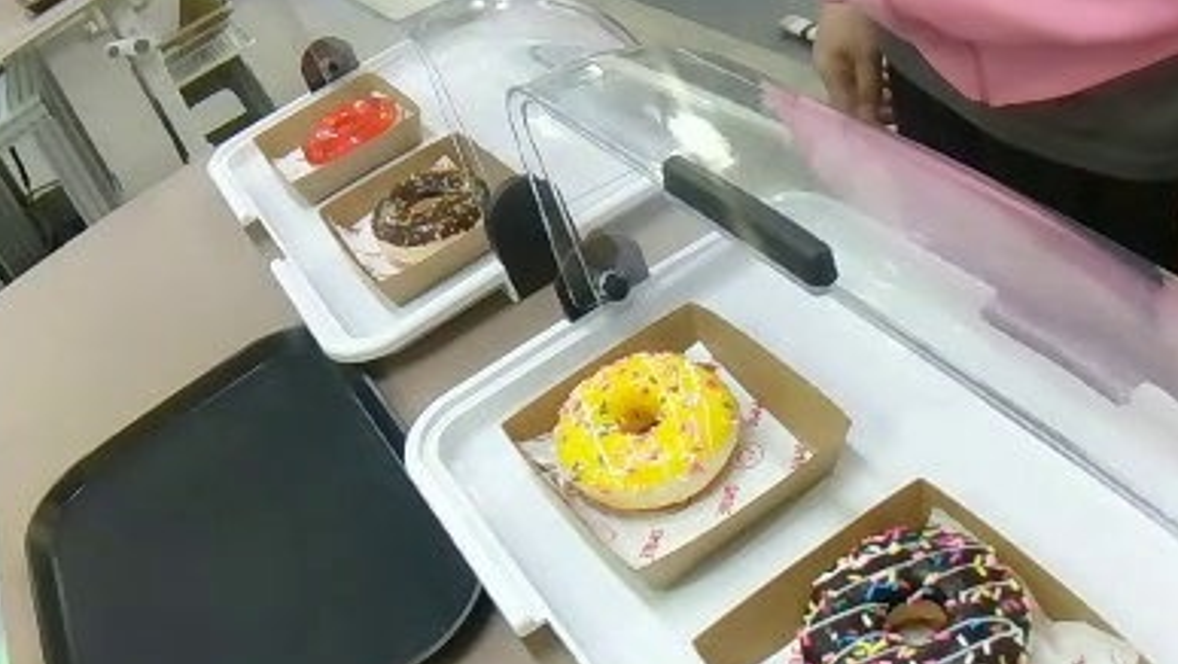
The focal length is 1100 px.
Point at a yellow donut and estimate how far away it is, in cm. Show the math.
Position in the image: (643, 434)
Endpoints: (555, 432), (738, 432)
Apparent size = 738 − 555 = 183 px
Physical size ≈ 9.4 cm
Distance from the camera = focal length × physical size ÷ apparent size = 1100 × 9.4 ÷ 183 = 56.5 cm
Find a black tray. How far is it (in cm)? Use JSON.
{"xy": [245, 571], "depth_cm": 61.0}
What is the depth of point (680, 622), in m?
0.496
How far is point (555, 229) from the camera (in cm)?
61.4
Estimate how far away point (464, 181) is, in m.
0.791
